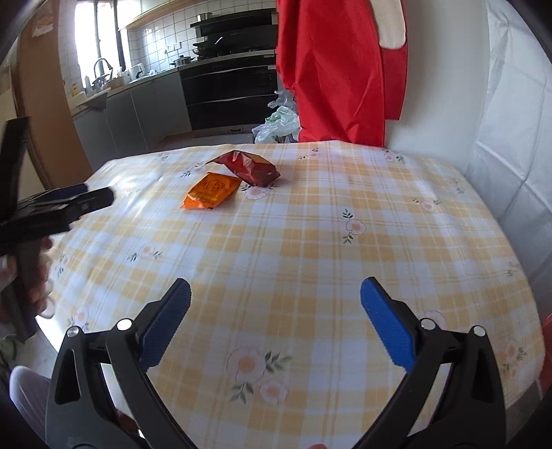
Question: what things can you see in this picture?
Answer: a flowery tablecloth, an orange packet, a dark red packet, a red cloth hanging behind, a clear plastic bag, a sink, a kitchen counter and black gripper parts.

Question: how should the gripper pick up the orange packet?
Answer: pinch it gently by its sides so it doesn't get crushed.

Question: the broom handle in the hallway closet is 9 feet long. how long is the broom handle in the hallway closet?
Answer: 9 feet

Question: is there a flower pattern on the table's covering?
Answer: yes, there is

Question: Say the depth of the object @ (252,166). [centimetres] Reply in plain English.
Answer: Measured from the camera, the object @ (252,166) is 34 cm away.

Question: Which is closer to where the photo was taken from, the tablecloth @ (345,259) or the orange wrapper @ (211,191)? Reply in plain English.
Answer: Of the orange wrapper @ (211,191) and the tablecloth @ (345,259), the one nearer the lens is the tablecloth.

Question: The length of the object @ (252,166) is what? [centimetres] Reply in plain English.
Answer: A ruler laid along the object @ (252,166) would read about 11 cm.

